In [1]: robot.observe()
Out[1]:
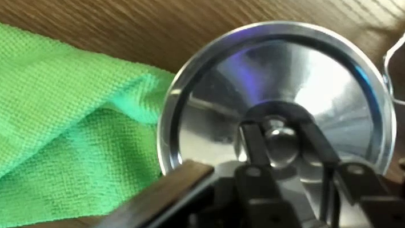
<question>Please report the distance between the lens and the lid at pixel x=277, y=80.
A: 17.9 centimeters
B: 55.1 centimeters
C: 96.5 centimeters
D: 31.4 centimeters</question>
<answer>A</answer>
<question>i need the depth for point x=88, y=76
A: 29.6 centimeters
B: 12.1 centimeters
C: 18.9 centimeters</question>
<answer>C</answer>
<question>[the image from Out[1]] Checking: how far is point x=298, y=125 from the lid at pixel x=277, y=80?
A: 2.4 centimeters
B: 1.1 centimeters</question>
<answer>A</answer>
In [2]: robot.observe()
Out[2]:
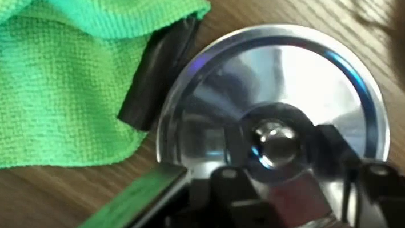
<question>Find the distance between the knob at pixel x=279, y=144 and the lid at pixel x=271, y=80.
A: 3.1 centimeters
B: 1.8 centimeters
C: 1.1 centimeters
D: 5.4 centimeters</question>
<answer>A</answer>
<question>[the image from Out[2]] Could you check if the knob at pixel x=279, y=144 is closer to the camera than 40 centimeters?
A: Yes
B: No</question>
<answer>A</answer>
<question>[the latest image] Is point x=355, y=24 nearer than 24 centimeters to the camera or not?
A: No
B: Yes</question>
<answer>B</answer>
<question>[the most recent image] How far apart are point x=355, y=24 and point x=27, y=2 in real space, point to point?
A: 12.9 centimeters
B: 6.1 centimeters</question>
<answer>A</answer>
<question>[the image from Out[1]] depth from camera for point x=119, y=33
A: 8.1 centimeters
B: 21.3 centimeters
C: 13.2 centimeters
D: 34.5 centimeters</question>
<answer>B</answer>
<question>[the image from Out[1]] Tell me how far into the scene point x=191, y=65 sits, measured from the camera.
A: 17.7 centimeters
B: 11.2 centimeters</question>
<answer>A</answer>
